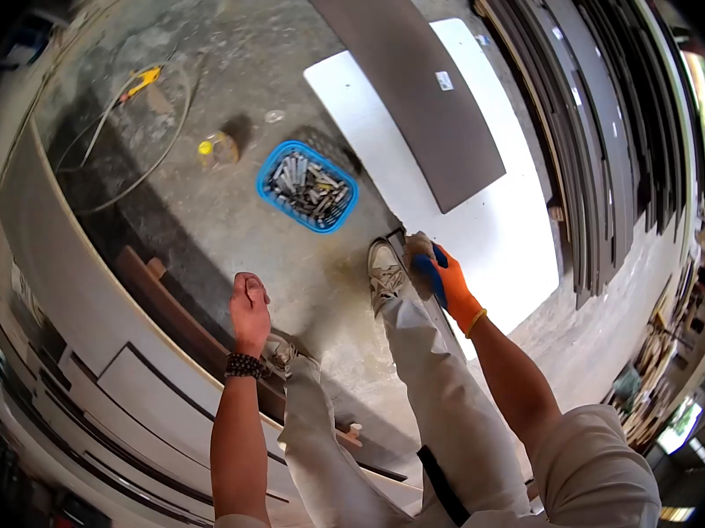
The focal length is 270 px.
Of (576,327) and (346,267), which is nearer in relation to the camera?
(346,267)

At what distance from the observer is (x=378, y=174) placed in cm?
70.2

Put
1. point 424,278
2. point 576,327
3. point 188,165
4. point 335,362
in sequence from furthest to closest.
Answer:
1. point 576,327
2. point 335,362
3. point 188,165
4. point 424,278

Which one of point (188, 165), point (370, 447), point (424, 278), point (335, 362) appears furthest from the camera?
point (370, 447)

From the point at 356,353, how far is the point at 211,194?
765 millimetres

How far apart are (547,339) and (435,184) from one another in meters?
1.329

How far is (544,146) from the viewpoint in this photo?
826mm

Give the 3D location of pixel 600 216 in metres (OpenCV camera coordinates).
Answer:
(0.991, -0.200, 0.727)

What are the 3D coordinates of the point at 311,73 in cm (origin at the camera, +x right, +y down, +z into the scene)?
(-10.7, -49.7, 57.4)

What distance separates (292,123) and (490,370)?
0.787m

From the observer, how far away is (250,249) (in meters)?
0.803

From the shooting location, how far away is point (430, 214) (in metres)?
0.764

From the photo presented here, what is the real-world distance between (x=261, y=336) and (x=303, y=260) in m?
0.449

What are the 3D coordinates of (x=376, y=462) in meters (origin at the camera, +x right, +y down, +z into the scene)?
(0.138, 1.152, 1.265)

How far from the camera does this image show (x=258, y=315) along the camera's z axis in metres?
0.407

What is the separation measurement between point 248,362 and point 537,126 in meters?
1.224

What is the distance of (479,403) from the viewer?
42.9 centimetres

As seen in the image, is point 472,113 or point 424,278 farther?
point 472,113

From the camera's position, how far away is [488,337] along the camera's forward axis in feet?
1.317

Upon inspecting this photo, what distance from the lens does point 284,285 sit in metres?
0.864

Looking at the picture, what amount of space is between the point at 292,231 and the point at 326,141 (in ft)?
0.954

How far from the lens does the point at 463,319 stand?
457mm
